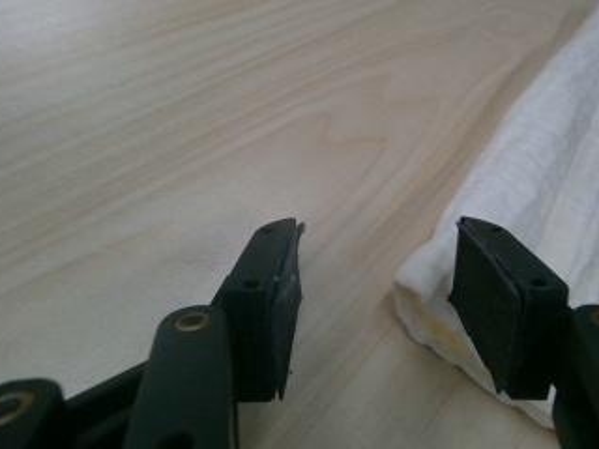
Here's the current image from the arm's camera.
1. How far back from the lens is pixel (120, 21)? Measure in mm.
Roughly 151 mm
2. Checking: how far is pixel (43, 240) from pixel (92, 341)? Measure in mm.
Roughly 30 mm
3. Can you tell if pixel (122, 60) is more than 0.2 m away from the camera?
No
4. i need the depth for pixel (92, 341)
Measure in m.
Roughly 0.102 m
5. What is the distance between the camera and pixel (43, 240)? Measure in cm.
Roughly 11.1 cm
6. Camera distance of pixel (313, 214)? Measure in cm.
Roughly 13.4 cm
